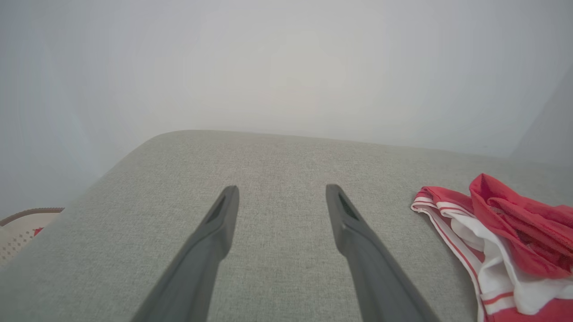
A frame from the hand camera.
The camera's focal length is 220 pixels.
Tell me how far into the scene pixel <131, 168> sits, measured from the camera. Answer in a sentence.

Looking through the camera, pixel <131, 168> is about 0.328 metres away.

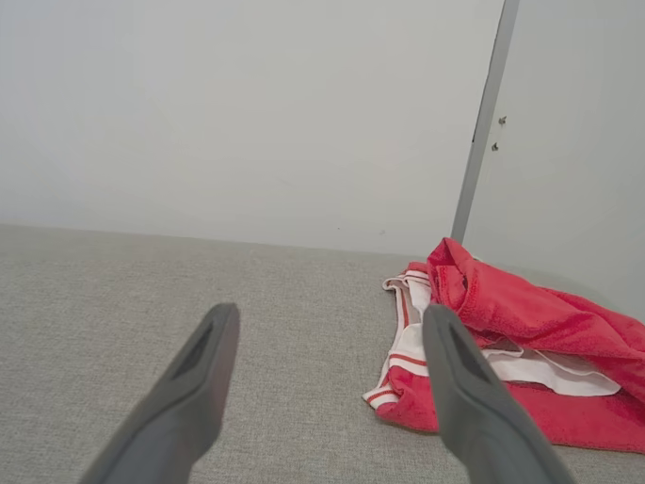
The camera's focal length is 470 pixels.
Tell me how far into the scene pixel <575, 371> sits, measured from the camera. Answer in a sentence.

Looking through the camera, pixel <575, 371> is about 0.303 metres away.

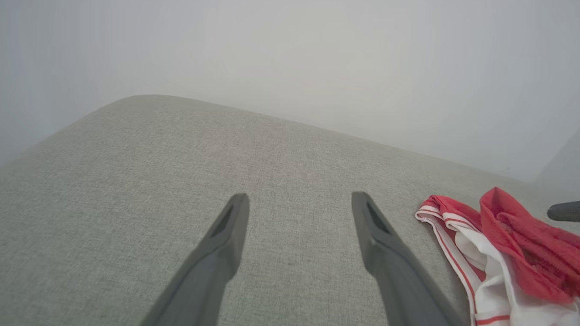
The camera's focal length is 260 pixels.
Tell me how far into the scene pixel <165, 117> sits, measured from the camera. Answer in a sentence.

Looking through the camera, pixel <165, 117> is about 0.357 metres away.

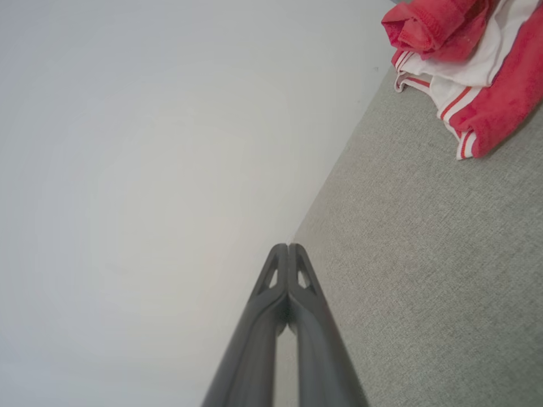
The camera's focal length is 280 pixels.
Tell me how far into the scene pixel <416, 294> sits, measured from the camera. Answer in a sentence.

Looking through the camera, pixel <416, 294> is about 0.182 metres away.

